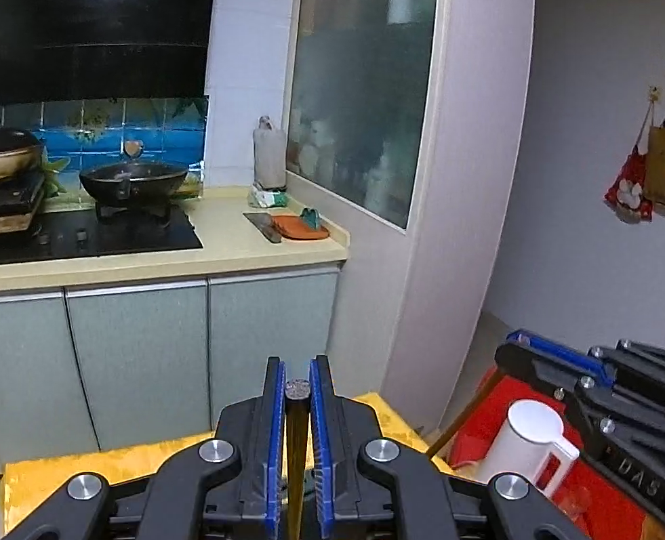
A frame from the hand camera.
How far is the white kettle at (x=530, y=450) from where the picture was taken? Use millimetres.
The depth is 718mm.
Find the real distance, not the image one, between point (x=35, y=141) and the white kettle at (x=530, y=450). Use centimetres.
About 141.1cm.
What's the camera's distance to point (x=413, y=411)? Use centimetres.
I'd estimate 120.7cm.
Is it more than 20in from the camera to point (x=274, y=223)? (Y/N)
Y
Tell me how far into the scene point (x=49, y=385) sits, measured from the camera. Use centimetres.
Somewhere near 89.9cm.
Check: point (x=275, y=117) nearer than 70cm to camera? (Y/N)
N
